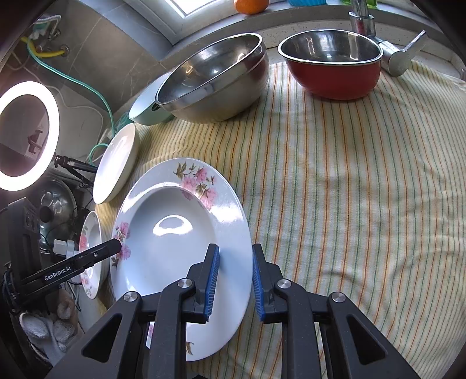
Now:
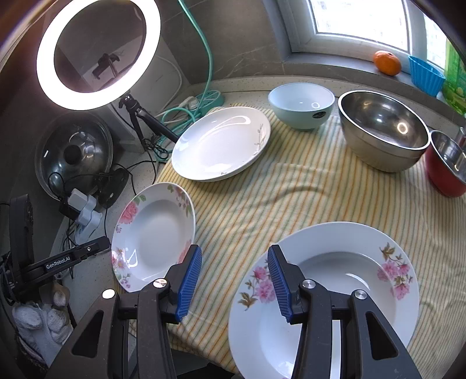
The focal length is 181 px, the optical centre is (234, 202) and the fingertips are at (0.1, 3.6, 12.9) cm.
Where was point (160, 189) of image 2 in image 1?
[91, 218]
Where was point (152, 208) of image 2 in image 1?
[93, 233]
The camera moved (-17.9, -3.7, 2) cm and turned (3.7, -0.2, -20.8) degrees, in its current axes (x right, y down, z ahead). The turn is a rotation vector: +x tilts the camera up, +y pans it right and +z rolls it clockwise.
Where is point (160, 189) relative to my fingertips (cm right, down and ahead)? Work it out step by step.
Same point in image 1: (91, 218)
Lens distortion: too large to triangulate
Depth: about 27.6 cm
Right of the camera: about -11.9 cm
Down from the camera: about -2.1 cm
Offset = (right, down, depth) - fingertips = (-11.9, -2.1, 27.6) - (0.1, 3.6, 12.9) = (-12.0, -5.7, 14.7) cm
Between the fingers? no
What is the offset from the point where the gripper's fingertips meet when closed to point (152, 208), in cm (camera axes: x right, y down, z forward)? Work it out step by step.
Same point in image 1: (93, 233)
Lens distortion: too large to triangulate
Depth: about 28.4 cm
Right of the camera: about -13.8 cm
Down from the camera: about 1.0 cm
Offset = (right, down, depth) - fingertips = (-13.8, 1.0, 28.4) - (0.1, 3.6, 12.9) = (-13.9, -2.6, 15.5) cm
Between the fingers? no
